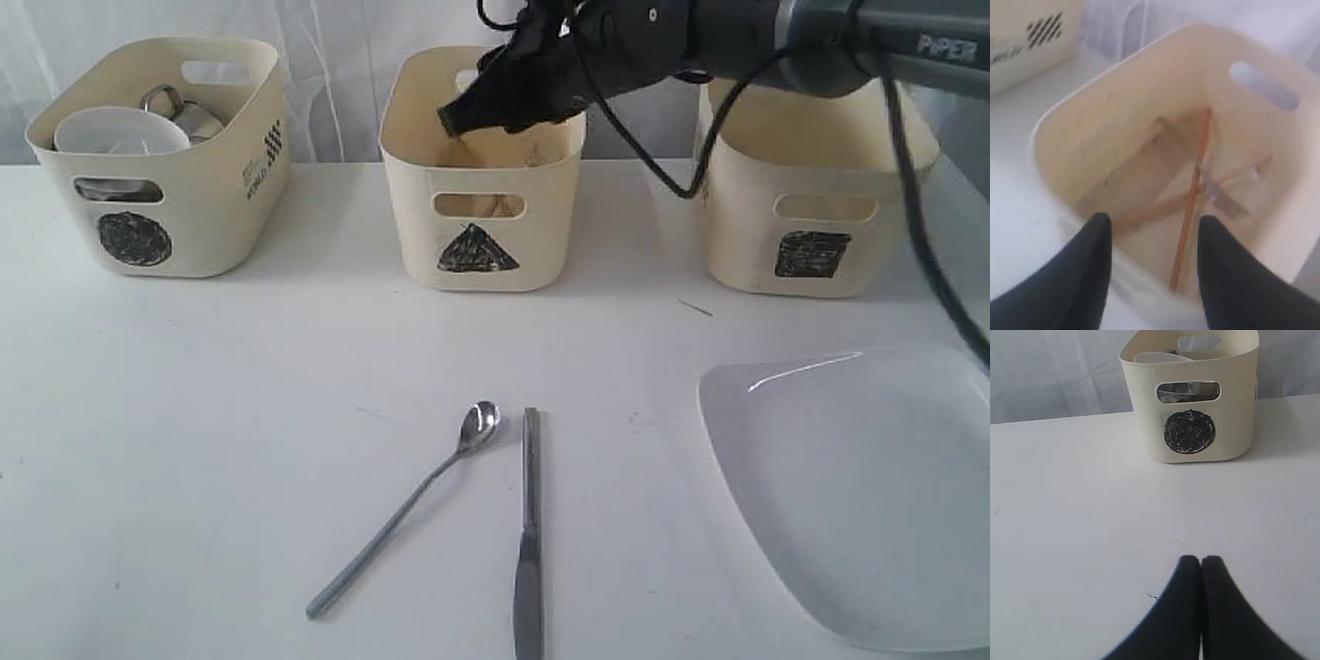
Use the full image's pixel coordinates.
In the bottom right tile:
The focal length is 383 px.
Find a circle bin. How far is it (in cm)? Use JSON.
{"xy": [1193, 398], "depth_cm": 47.3}
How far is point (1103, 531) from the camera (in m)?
0.421
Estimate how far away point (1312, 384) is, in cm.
76.5
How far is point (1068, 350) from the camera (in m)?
0.726
